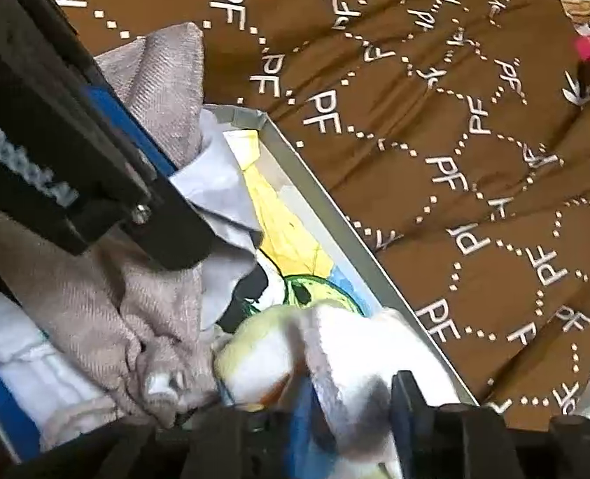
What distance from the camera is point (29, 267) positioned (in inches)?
7.14

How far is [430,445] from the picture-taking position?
9.2 centimetres

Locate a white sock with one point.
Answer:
(353, 358)

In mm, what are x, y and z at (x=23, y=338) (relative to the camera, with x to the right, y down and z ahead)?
(-113, 38, 192)

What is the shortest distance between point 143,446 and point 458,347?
35.2 cm

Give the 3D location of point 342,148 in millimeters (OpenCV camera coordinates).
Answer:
(38, -75, 422)

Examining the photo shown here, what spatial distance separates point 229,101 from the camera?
1.264ft

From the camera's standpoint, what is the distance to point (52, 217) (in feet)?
0.347

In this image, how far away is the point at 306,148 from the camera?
1.349ft

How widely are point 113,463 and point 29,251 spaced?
132 millimetres

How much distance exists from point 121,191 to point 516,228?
0.415 meters

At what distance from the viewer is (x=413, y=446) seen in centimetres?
9.3

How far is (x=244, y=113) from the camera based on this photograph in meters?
0.369

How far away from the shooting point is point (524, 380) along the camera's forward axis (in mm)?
383

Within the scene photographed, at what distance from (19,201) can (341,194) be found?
1.071 feet
